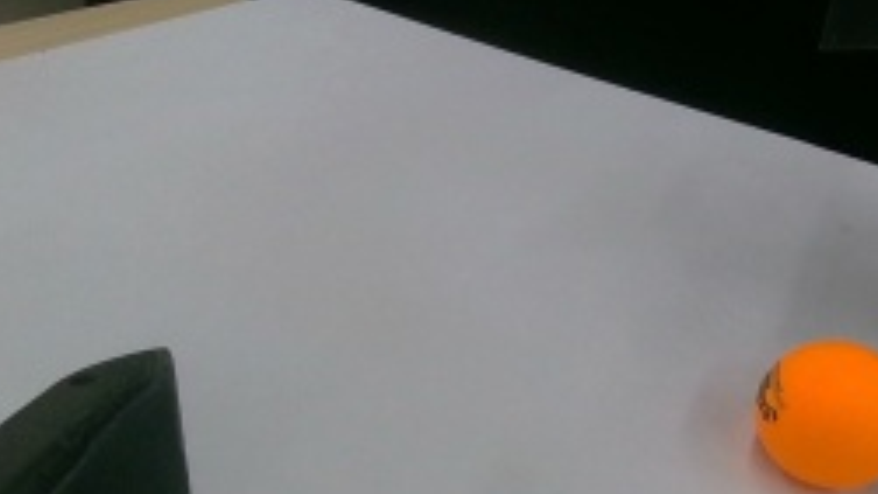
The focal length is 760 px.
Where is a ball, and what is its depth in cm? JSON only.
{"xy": [834, 390], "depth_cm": 19.4}
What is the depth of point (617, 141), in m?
0.383
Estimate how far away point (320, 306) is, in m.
0.252
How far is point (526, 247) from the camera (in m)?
0.296
